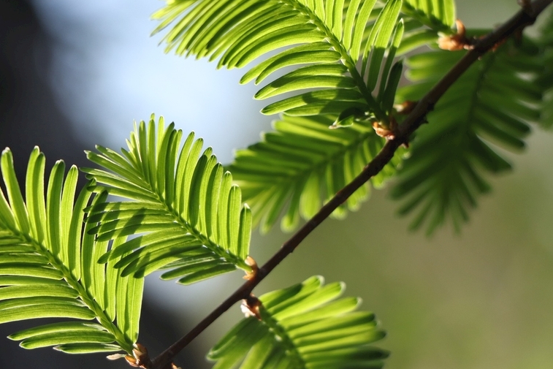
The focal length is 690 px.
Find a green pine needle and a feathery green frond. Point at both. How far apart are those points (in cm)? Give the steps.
Green pine needle: at (464, 130), depth ≈ 17.4 cm
Feathery green frond: at (285, 6), depth ≈ 13.3 cm
Gap in the image plane ≈ 5.1 cm
Depth gap = 17.4 - 13.3 = 4.1 cm
Distance = √(gap in the image plane² + depth gap²) = √(5.1² + 4.1²) = 6.5 cm
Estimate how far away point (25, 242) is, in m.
0.12
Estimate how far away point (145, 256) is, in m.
0.12
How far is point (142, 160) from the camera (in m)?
0.12
